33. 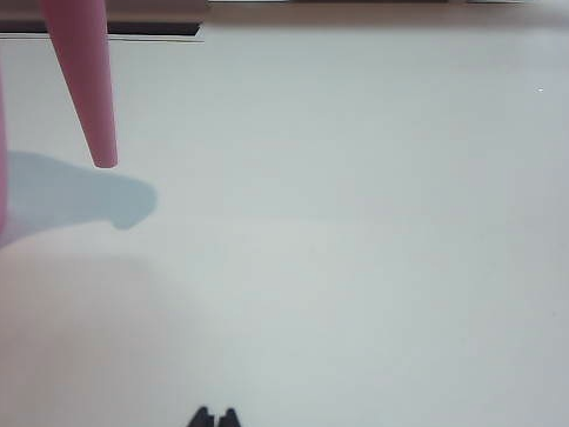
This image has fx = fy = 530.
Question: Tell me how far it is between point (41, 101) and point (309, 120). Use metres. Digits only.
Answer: 0.248

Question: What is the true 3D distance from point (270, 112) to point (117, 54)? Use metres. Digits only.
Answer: 0.221

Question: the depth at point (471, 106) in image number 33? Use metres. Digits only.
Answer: 0.483

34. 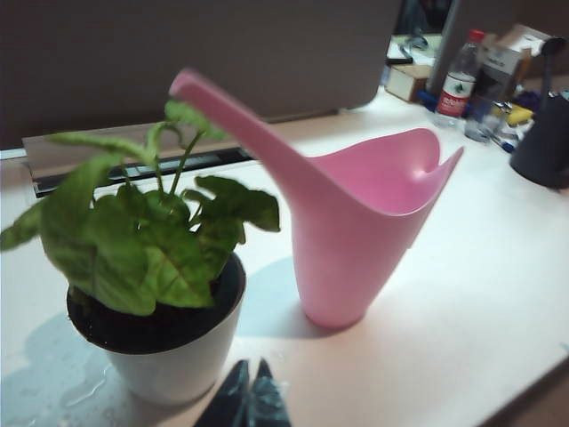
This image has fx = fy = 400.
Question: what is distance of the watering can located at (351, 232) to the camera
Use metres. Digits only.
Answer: 0.326

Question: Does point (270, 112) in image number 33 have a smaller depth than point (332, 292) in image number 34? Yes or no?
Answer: No

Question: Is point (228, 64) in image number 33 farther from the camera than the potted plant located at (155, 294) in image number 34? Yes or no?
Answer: Yes

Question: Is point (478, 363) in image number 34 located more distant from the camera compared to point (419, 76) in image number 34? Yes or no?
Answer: No

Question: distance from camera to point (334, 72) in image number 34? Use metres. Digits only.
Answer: 0.945

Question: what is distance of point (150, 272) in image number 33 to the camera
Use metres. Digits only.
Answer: 0.306

